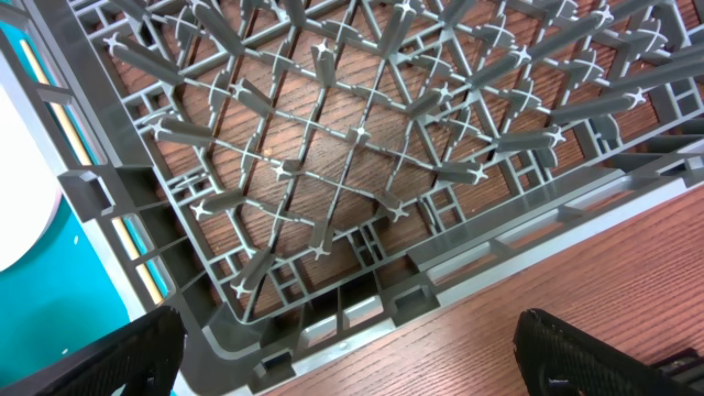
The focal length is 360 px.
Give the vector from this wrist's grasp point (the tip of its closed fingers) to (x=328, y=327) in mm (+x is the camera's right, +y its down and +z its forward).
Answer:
(-14, 53, 146)

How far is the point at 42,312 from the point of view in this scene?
0.30 m

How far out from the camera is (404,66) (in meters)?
0.28

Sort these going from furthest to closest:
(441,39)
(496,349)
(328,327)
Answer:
(496,349)
(441,39)
(328,327)

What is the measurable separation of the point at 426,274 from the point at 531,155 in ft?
0.45

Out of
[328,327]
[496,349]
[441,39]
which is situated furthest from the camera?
[496,349]

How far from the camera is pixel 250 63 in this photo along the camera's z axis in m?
0.28

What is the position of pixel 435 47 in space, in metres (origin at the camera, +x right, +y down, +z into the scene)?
(0.067, -0.116, 0.278)

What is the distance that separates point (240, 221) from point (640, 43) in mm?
343

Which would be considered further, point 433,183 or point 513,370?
point 513,370

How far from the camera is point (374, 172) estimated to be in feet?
0.96

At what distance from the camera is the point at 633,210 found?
0.21 meters

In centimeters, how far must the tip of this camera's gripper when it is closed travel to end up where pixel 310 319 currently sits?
19.4

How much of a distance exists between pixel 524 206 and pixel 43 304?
402mm

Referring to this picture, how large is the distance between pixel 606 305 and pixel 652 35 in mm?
225

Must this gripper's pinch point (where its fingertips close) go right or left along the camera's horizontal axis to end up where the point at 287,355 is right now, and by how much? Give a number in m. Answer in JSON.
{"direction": "left", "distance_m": 0.039}

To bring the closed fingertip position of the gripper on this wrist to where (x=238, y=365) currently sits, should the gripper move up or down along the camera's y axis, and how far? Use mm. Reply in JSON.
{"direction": "down", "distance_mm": 76}

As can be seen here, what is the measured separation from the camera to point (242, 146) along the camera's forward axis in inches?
11.22

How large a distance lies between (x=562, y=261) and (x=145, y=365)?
33.4cm

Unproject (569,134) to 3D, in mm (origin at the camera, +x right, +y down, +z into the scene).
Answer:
(186, -52, 299)

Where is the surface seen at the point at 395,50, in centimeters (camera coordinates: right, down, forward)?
(3.5, -11.0, 26.9)

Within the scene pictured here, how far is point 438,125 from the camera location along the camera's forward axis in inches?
11.28

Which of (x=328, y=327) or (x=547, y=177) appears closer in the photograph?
(x=328, y=327)

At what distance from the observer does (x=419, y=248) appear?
286 millimetres

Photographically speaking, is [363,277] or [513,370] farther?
[513,370]

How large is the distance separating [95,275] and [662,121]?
0.49m

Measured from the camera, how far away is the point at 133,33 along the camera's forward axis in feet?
0.89
